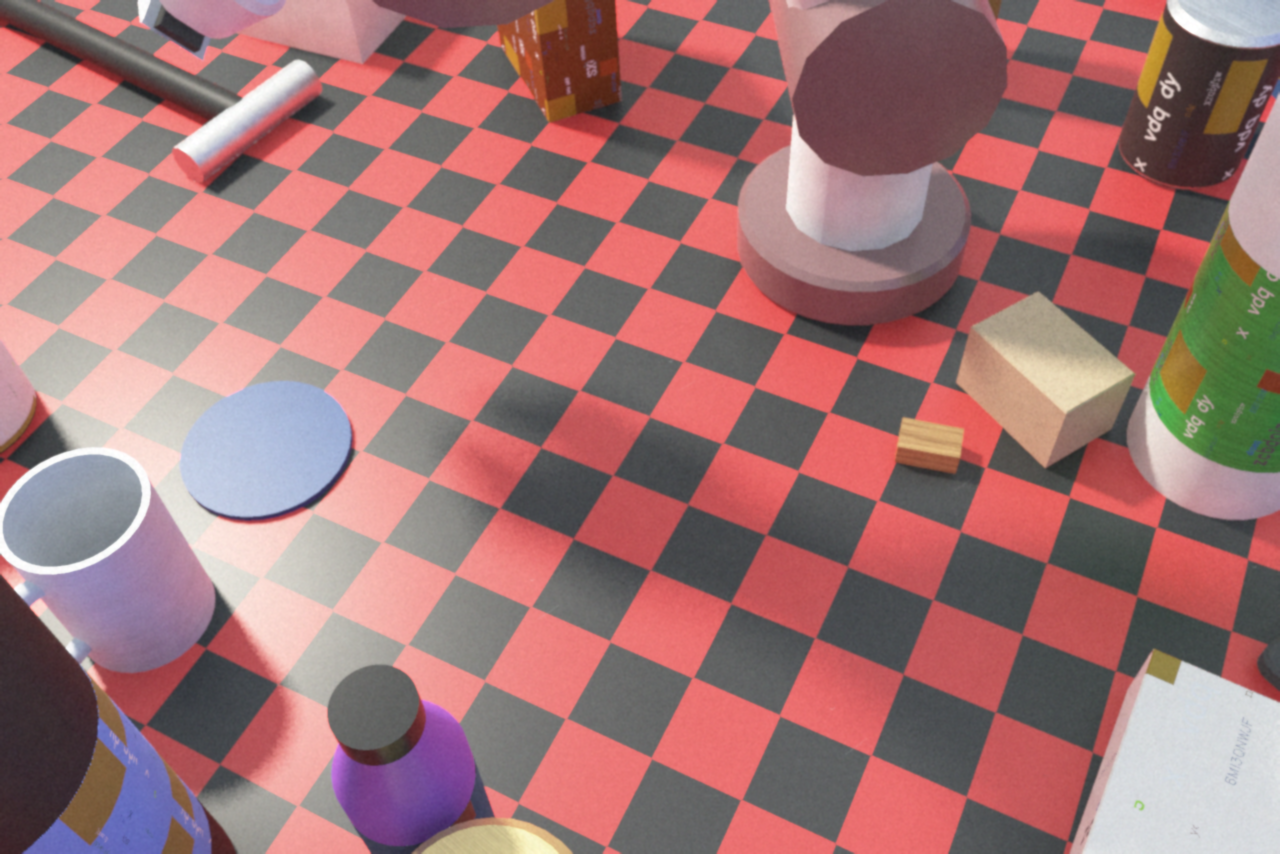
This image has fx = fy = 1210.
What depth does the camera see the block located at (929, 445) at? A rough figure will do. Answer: 0.62 metres.
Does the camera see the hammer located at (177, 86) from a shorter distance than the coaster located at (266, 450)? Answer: No.
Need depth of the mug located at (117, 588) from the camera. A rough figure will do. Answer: 0.52 metres.
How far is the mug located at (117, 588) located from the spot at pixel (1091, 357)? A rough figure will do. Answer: 0.48 metres.
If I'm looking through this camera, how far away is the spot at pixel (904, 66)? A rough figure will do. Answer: 0.57 metres.
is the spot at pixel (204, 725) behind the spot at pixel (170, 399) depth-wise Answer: No.
